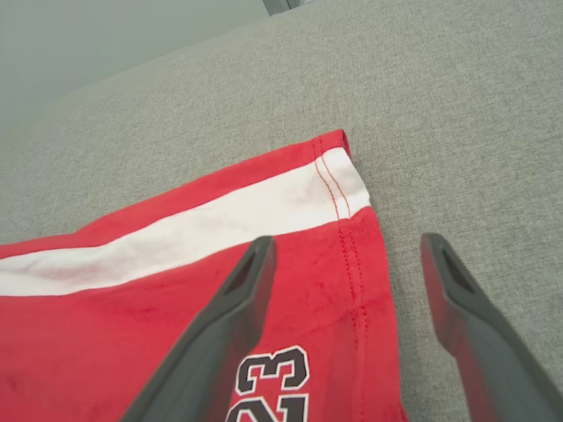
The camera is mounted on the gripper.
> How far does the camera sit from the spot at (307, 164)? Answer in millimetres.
185 mm.
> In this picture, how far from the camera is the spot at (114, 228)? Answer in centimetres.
22.6 cm.
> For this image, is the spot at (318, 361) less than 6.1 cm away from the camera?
No.
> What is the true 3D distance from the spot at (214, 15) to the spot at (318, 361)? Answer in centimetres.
65.8 cm.
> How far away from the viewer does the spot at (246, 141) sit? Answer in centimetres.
24.1 cm.
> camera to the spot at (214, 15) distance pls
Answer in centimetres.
64.7 cm.
